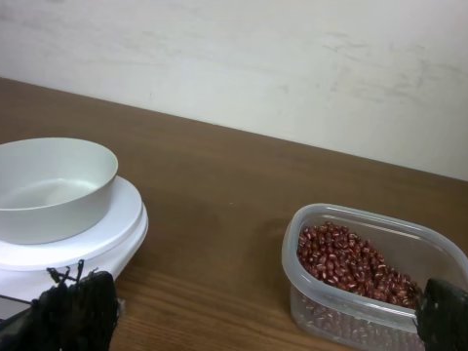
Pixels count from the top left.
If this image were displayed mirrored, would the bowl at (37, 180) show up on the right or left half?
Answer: right
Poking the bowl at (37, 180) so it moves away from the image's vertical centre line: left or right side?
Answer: right
